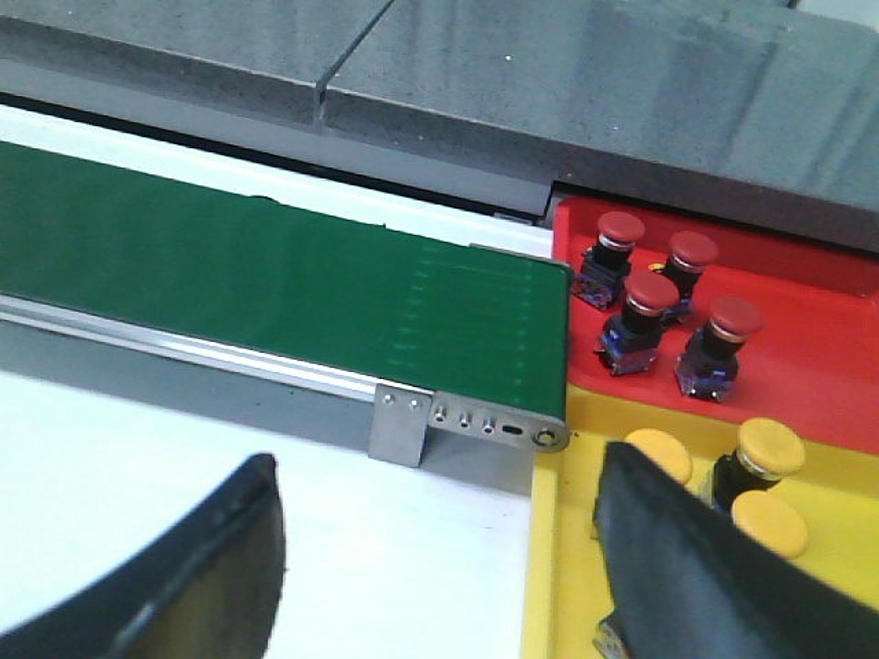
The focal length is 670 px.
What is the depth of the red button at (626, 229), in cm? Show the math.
Real size ≈ 3.5 cm
Edges: (600, 216), (641, 237)
Apparent size = sqrt((641 - 600)^2 + (237 - 216)^2) = 46 px
Distance = focal length * real size / apparent size = 670 * 3.5 / 46 = 51.0 cm
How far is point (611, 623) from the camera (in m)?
0.34
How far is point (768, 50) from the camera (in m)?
0.87
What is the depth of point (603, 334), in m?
0.51
